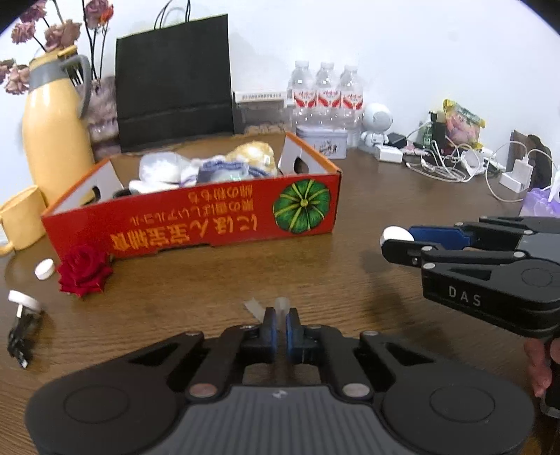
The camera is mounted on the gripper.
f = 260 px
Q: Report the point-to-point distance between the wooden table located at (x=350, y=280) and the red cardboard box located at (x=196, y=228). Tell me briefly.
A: ~15.2 centimeters
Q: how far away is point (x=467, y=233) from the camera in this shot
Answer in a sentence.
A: Its depth is about 15.9 centimeters.
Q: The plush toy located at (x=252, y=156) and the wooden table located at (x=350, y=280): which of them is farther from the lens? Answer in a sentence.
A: The plush toy is farther.
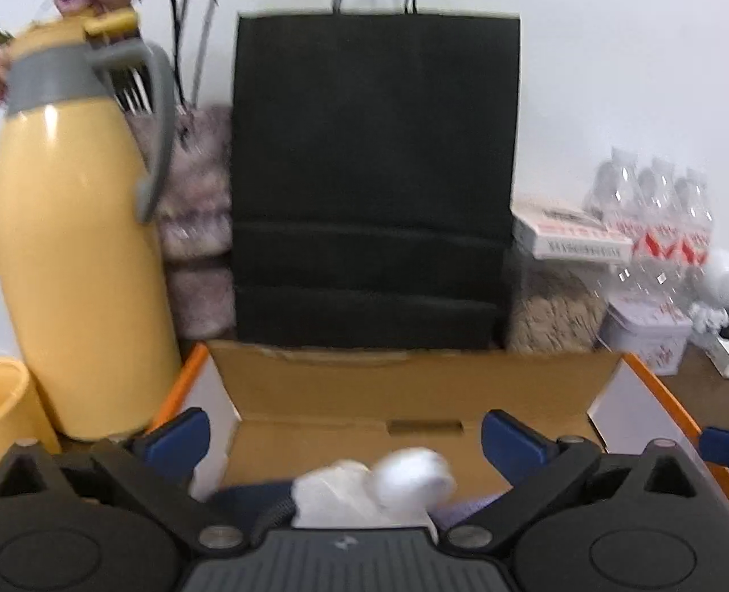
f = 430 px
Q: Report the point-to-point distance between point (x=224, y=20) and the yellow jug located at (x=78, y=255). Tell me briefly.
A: ~32.9 centimeters
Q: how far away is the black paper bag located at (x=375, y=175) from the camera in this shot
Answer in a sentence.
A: Its depth is about 35.6 centimeters.
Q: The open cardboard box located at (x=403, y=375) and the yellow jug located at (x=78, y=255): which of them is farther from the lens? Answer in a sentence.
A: The open cardboard box is farther.
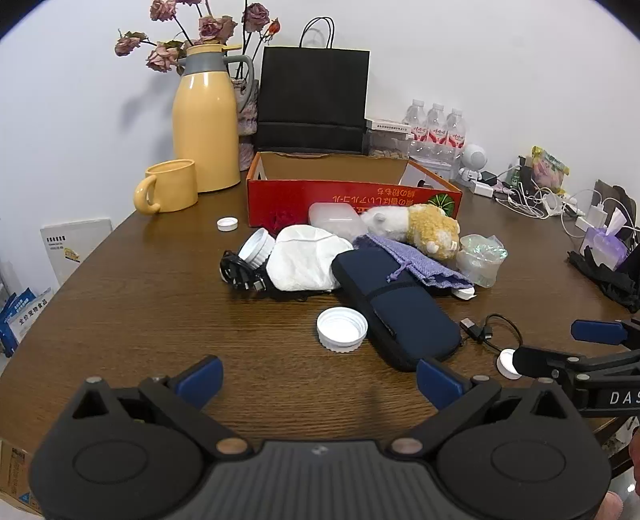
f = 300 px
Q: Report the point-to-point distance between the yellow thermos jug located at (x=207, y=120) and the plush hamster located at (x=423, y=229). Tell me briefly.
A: ~43.7 centimeters
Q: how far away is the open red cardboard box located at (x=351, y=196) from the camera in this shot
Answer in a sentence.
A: Its depth is about 39.9 centimeters.
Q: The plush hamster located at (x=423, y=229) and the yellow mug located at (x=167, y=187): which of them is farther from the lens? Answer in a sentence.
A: The yellow mug is farther.
